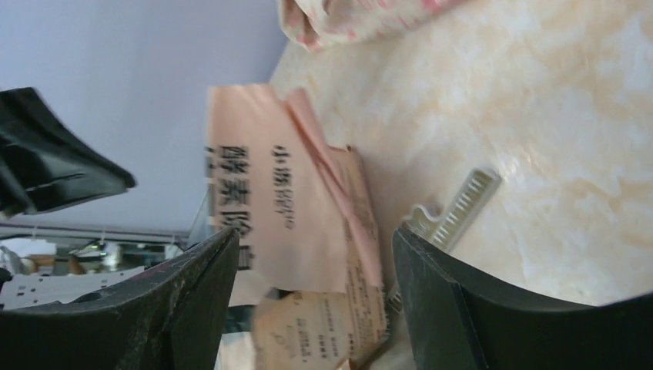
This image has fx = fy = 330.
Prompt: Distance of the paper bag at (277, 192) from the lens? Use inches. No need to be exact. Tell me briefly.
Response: About 11 in.

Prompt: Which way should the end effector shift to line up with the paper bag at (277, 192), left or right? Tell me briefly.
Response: left

